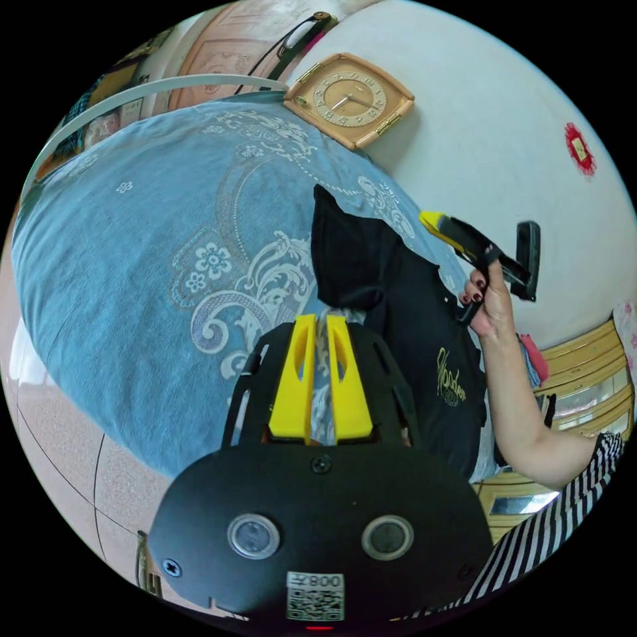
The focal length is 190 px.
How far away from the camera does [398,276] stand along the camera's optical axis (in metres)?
0.412

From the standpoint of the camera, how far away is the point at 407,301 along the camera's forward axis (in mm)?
404

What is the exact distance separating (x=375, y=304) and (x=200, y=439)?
1.040 feet

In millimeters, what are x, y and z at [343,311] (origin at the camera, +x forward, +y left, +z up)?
(292, -35, 21)

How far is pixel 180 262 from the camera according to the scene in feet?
0.585

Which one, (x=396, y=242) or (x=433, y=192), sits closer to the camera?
(x=396, y=242)

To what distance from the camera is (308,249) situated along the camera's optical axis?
0.988ft

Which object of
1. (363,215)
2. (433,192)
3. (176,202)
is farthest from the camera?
(433,192)

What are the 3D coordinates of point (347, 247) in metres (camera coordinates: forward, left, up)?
(0.336, -0.050, 0.146)

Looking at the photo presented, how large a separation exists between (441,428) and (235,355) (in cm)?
50.0

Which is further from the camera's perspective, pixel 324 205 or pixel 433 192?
pixel 433 192

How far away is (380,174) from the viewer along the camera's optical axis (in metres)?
0.660

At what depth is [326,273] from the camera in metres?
0.294

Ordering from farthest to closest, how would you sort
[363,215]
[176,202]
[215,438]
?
[363,215] → [176,202] → [215,438]

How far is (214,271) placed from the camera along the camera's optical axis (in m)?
0.202

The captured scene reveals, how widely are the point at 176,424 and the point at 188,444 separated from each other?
2.3cm

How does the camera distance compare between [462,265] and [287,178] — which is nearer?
[287,178]

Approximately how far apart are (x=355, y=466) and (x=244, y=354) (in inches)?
7.07

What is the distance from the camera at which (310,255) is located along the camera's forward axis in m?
0.300

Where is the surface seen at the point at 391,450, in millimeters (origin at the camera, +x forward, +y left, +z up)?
(50, -23, -41)

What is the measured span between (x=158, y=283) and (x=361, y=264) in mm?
328

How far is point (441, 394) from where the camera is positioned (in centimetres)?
40.4

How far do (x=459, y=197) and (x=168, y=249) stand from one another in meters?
1.115
